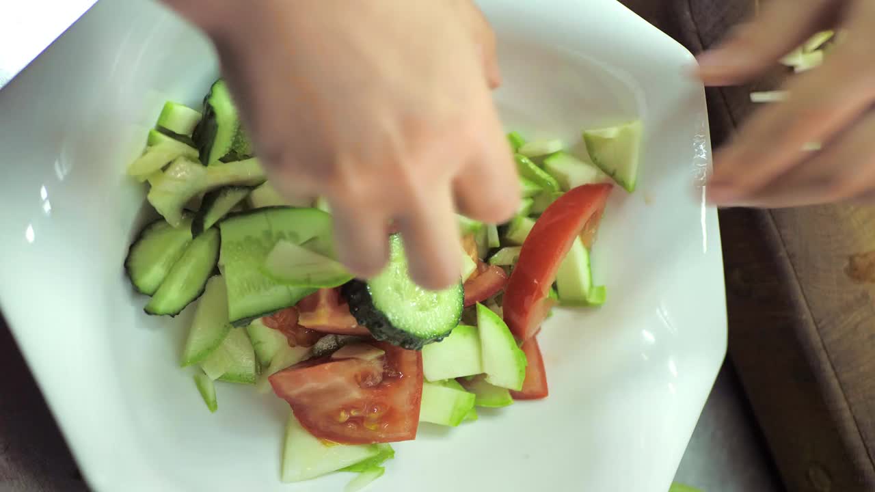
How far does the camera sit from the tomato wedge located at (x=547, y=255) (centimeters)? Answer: 29.8 cm
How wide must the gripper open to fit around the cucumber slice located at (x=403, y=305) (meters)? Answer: 0.040 m
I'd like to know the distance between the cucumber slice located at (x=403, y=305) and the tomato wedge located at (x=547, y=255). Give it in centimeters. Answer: 6.2 cm
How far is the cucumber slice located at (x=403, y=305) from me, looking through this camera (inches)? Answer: 10.7 in
